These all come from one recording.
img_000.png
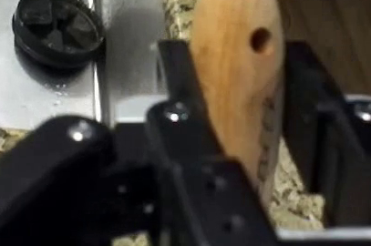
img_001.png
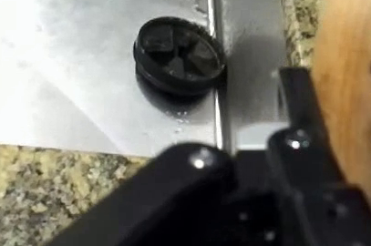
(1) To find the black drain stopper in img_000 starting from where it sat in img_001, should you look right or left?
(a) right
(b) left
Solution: b
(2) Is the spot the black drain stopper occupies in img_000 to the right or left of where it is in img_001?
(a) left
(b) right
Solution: a
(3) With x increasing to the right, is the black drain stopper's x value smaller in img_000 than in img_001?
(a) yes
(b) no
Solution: a
